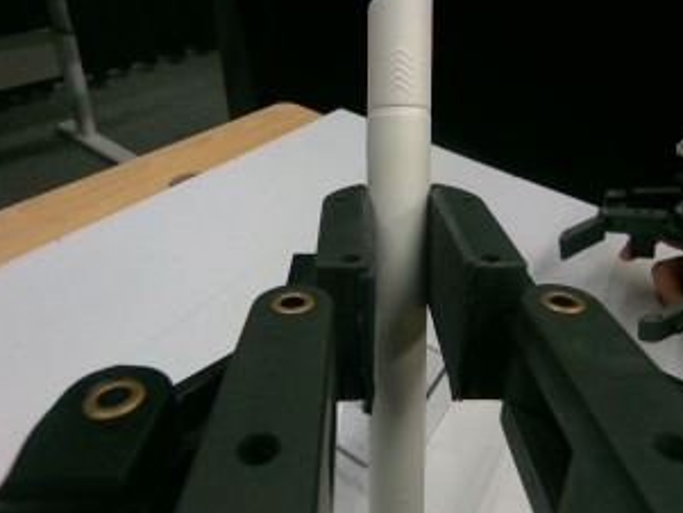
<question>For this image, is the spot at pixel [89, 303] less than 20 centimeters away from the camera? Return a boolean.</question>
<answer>false</answer>
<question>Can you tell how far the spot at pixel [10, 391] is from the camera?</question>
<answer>about 30.4 centimeters</answer>
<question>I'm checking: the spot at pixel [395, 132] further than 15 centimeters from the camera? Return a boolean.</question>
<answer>false</answer>
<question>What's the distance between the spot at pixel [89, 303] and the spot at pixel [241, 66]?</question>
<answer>about 148.4 centimeters</answer>
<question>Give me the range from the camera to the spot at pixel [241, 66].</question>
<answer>about 167.7 centimeters</answer>
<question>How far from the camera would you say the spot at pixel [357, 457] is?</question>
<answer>about 28.9 centimeters</answer>
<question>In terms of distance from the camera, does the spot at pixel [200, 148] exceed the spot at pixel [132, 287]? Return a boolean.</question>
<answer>true</answer>
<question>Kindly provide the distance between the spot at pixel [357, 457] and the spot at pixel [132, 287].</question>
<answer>about 21.3 centimeters</answer>
